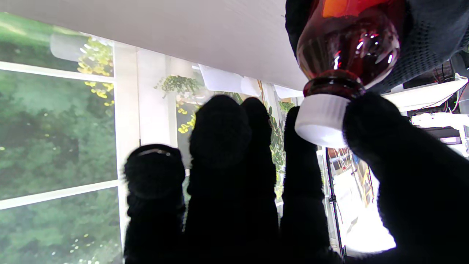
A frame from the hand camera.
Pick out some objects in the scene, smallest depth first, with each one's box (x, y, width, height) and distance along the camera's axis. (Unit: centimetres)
- white window frame: [0, 42, 140, 210]; 42.4 cm
- green potted plant: [268, 107, 18, 93]; 88.7 cm

